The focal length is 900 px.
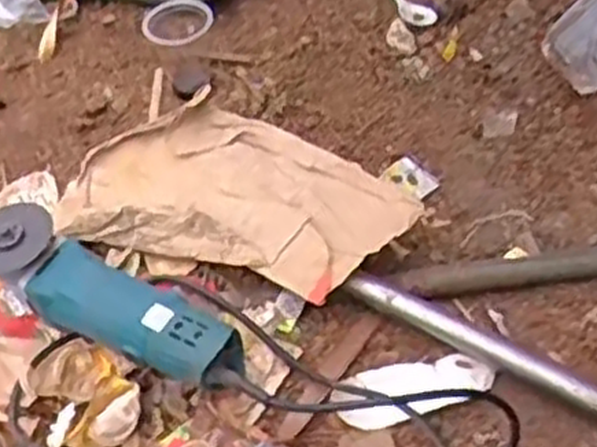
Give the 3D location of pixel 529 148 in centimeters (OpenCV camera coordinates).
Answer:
(23.1, -7.5, 91.9)

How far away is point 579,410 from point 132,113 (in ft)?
1.768

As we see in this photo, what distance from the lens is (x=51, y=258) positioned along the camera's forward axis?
759mm

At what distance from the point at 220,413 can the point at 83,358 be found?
0.135 metres

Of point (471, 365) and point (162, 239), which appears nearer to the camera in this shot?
point (471, 365)

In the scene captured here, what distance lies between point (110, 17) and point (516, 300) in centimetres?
58.0

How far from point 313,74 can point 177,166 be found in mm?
227

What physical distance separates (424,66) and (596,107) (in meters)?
0.188

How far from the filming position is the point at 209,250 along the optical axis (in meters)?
0.792

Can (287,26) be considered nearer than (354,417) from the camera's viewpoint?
No

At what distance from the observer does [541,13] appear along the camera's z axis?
106.2 cm

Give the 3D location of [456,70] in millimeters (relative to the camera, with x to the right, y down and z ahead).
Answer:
(175, -170, 1018)

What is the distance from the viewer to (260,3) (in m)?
1.091

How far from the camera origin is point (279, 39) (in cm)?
105.2

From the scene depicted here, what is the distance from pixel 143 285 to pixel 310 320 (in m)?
0.145

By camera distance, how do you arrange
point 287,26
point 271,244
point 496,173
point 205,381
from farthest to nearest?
point 287,26, point 496,173, point 271,244, point 205,381

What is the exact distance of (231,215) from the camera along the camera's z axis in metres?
0.811

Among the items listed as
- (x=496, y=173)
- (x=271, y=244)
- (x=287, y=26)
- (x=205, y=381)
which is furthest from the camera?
(x=287, y=26)

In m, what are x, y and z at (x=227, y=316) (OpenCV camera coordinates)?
(-0.062, 0.080, 0.772)

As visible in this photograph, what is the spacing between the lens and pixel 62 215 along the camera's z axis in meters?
0.864

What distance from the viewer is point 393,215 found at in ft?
2.586

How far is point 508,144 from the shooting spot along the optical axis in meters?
0.927
